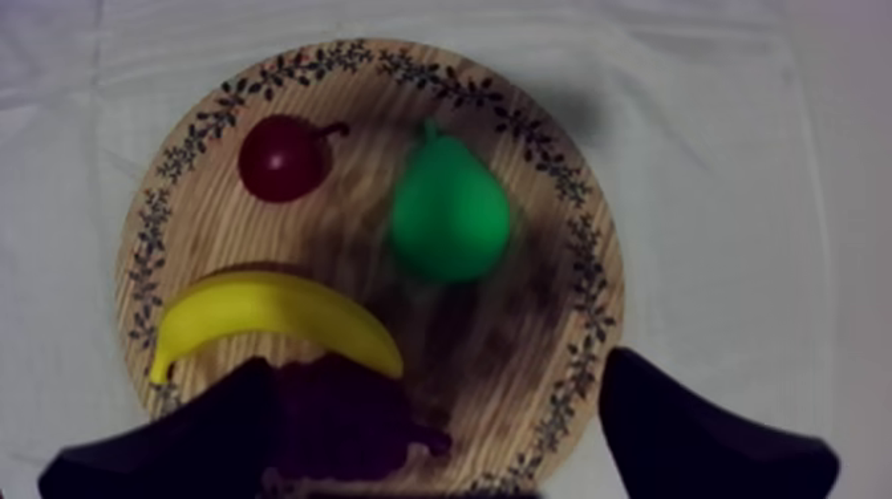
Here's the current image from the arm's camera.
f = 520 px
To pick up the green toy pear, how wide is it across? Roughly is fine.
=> 0.06 meters.
